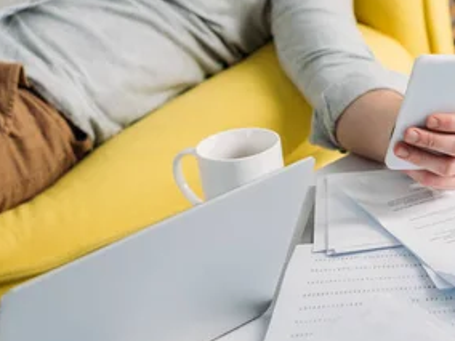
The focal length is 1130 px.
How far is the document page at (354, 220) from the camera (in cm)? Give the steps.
Edge pixels: (360, 172), (360, 252)
True size ~ 7.9 cm
Apparent size = 252 - 172 = 80 px
Distance = focal length * true size / apparent size = 1130 * 7.9 / 80 = 111.6 cm
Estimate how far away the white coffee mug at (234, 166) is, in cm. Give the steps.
Edge pixels: (174, 182), (280, 139)
True size ~ 11.7 cm
Apparent size = sqrt((280 - 174)**2 + (182 - 139)**2) = 114 px
Distance = focal length * true size / apparent size = 1130 * 11.7 / 114 = 116.0 cm
